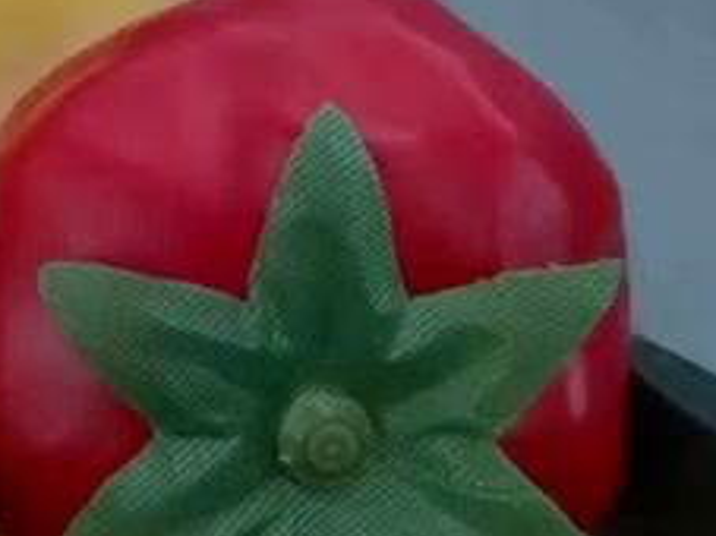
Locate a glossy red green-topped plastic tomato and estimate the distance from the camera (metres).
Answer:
(282, 364), 0.078 metres

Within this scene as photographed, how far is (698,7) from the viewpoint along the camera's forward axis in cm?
161.0

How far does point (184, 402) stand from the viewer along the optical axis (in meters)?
0.077

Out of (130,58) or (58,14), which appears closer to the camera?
(130,58)

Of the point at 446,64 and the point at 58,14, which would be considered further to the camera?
the point at 58,14

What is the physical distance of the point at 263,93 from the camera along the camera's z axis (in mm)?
81

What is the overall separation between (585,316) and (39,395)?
1.70 inches

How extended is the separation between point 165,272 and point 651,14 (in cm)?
161.4

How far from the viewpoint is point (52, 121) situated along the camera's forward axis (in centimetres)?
8.3

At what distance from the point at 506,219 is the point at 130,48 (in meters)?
0.034

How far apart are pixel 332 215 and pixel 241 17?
0.020m

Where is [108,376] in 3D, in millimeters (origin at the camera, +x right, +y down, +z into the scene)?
(-19, 8, 77)

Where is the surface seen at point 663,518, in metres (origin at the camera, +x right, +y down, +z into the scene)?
(0.025, 0.021, 0.093)

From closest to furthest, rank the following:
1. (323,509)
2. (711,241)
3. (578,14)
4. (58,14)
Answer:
(323,509) < (58,14) < (711,241) < (578,14)

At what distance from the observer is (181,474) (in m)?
0.076

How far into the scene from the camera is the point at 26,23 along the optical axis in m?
0.301

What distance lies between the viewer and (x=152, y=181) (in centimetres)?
7.9

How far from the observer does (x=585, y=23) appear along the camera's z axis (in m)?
1.553
